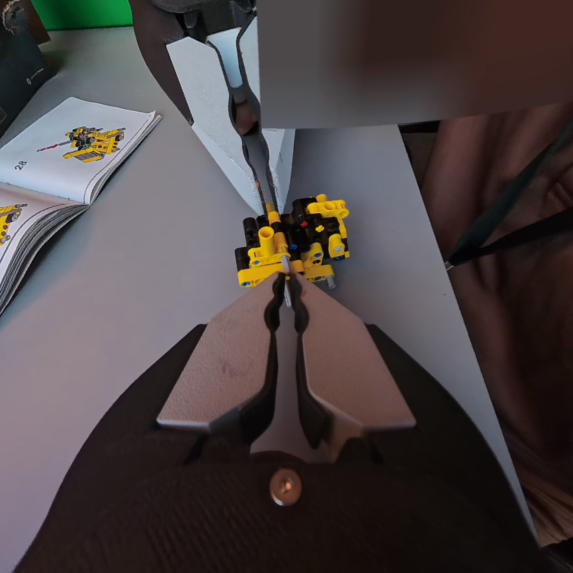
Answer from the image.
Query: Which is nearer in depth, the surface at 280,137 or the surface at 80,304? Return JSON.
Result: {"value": "surface at 280,137"}
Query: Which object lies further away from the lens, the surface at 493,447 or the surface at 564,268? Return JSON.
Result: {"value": "surface at 564,268"}
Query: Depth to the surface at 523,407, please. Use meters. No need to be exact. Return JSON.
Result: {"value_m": 0.18}
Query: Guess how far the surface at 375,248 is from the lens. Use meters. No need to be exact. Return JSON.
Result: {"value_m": 0.20}
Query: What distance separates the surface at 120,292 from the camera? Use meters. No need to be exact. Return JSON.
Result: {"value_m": 0.18}
